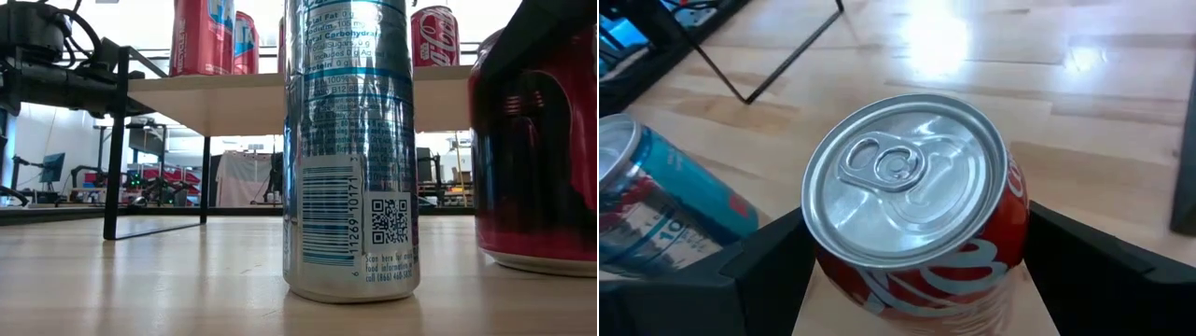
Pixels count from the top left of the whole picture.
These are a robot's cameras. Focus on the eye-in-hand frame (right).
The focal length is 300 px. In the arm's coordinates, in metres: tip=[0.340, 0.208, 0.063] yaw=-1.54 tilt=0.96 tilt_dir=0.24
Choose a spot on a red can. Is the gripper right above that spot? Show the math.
Red can: pixel (920, 210)
Going straight down, the gripper lands at: (927, 218)
Offset right in the image: about 0.005 m, after correcting for the viewing angle (in raw pixels, the point is left of the landing spot)
Offset up in the image: about -0.012 m, after correcting for the viewing angle (in raw pixels, the point is above the landing spot)
Image right, in the arm's axes = (cos(yaw), sin(yaw)) = (cos(-1.54), sin(-1.54)) = (0.031, -1.000)
Image up, in the arm's axes = (-sin(yaw), cos(yaw)) = (1.000, 0.031)
Move = offset right * image right + offset up * image up = 0.005 * (0.031, -1.000) + (-0.012) * (1.000, 0.031) = (-0.012, -0.005) m
Goal = tip + move = (0.340, 0.208) + (-0.012, -0.005) = (0.328, 0.203) m
Distance to move = sqrt((-0.012)^2 + (-0.005)^2) = 0.013 m
Lined up (within 0.02 m)? 0.013 < 0.02, so yes
